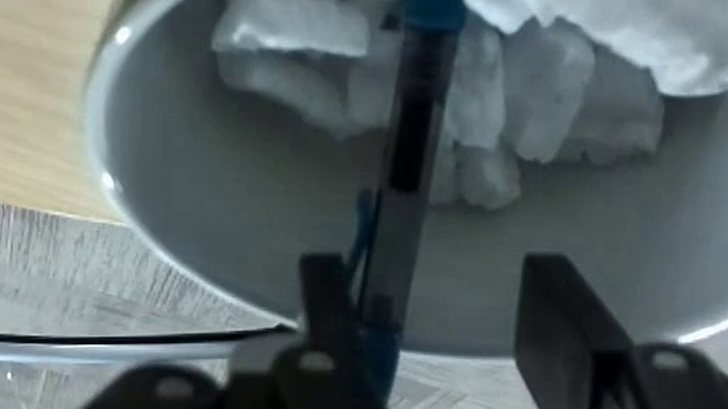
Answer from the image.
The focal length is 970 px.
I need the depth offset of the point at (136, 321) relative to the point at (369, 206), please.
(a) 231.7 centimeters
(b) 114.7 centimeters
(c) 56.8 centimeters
(a)
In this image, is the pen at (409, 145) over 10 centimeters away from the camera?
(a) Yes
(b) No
(a)
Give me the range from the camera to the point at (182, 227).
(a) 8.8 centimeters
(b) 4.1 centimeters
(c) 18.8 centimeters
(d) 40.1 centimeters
(c)
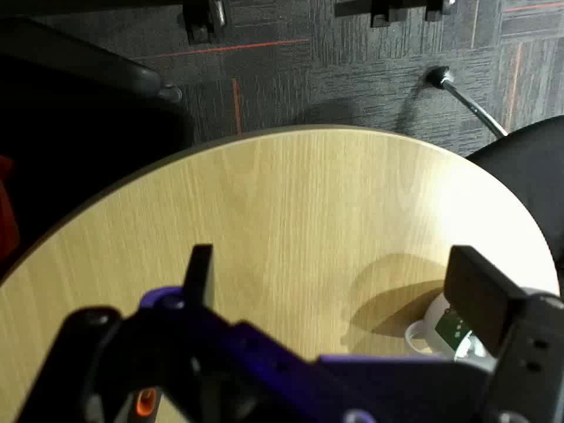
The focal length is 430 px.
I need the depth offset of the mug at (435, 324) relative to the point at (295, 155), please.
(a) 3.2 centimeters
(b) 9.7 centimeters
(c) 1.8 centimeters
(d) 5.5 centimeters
(b)
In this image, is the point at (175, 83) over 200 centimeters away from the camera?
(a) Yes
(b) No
(b)
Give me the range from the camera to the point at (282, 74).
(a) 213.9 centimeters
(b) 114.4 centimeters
(b)
